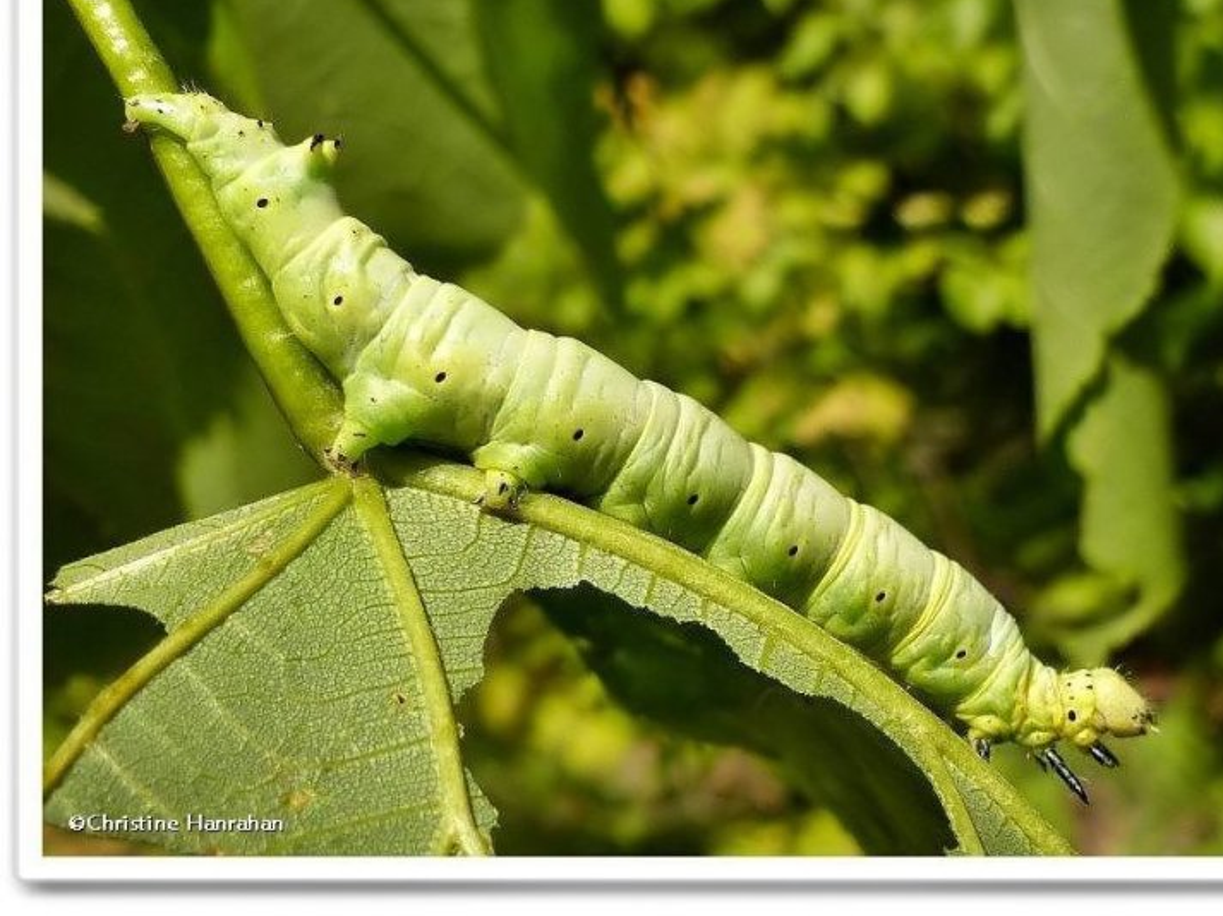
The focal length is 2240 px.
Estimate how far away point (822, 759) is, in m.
0.093
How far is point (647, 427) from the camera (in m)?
0.091
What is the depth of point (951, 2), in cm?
16.2
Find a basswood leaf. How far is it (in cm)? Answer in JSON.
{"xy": [397, 654], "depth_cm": 8.4}
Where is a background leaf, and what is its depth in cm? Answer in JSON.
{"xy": [1088, 144], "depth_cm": 10.9}
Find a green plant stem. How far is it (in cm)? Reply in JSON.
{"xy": [192, 189], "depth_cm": 8.2}
